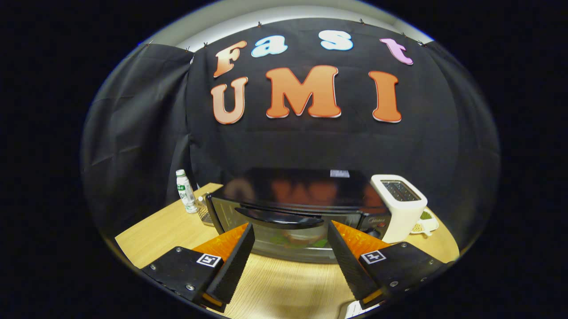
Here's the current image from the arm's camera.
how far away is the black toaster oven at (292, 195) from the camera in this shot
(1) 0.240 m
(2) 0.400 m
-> 1
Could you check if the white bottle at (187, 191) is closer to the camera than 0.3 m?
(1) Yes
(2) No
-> 2
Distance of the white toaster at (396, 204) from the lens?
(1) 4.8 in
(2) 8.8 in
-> 2
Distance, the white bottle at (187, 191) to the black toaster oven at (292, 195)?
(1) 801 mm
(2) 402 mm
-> 2
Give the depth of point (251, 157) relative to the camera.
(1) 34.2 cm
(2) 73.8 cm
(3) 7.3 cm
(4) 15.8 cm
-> 2
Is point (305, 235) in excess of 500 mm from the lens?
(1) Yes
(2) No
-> 2
